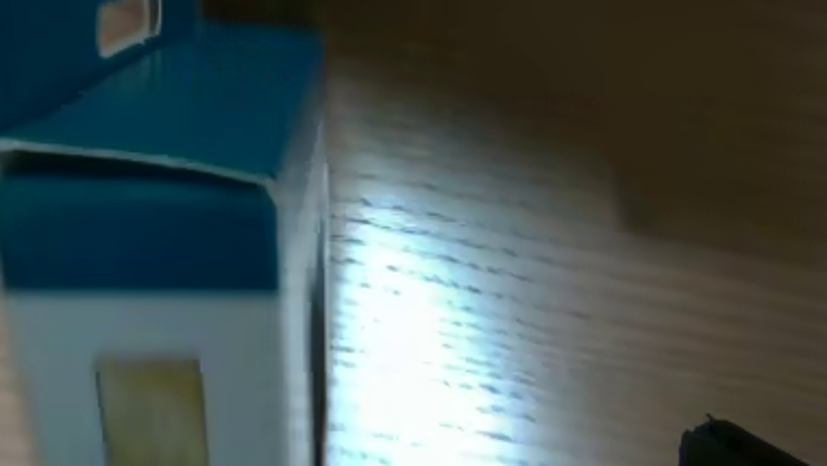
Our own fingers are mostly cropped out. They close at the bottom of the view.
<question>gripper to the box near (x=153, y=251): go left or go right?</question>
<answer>left</answer>
